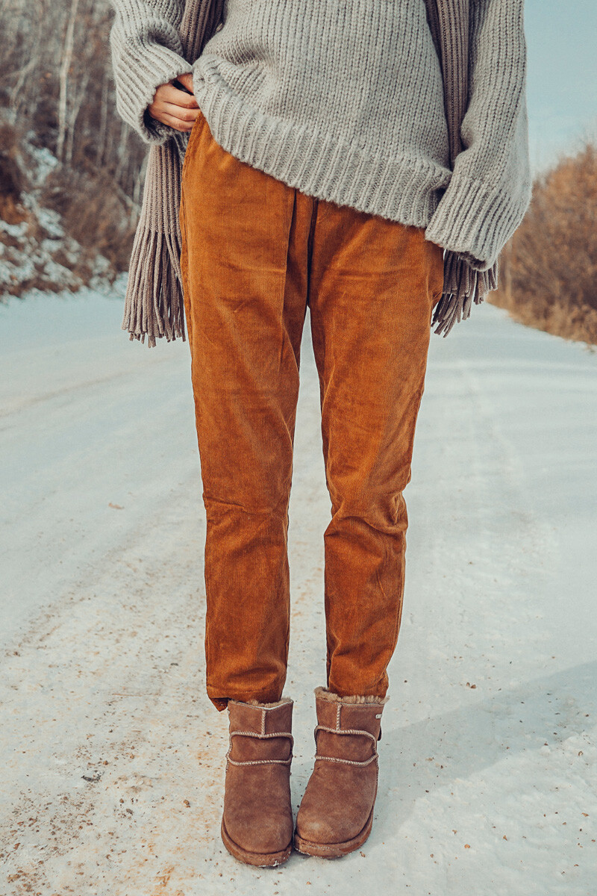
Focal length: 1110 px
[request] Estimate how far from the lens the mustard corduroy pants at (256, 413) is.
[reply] Looking through the camera, the mustard corduroy pants at (256, 413) is about 1.62 meters away.
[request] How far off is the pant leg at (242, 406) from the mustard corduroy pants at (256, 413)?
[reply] The vector from the mustard corduroy pants at (256, 413) to the pant leg at (242, 406) has a length of 0.02 meters.
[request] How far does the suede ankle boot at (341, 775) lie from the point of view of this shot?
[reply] The suede ankle boot at (341, 775) sits 1.66 meters from the camera.
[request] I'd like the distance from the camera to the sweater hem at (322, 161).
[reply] The sweater hem at (322, 161) is at a depth of 1.55 meters.
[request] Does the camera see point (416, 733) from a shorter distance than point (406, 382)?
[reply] No
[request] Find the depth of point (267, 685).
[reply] Measured from the camera, point (267, 685) is 1.68 meters away.
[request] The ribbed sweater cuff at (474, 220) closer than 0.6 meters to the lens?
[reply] No
